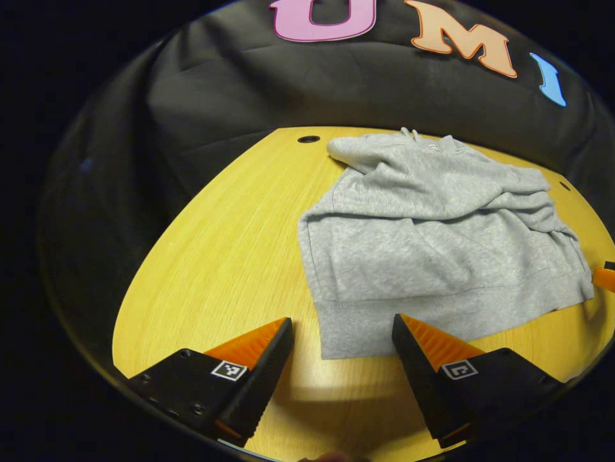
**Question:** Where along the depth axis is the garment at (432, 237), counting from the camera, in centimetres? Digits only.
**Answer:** 18.3

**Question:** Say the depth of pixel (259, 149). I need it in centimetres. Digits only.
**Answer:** 43.0

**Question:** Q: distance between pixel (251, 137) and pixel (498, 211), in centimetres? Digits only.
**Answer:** 64.1

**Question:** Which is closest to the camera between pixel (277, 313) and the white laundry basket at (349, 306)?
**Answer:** not in frame

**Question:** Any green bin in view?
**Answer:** nope

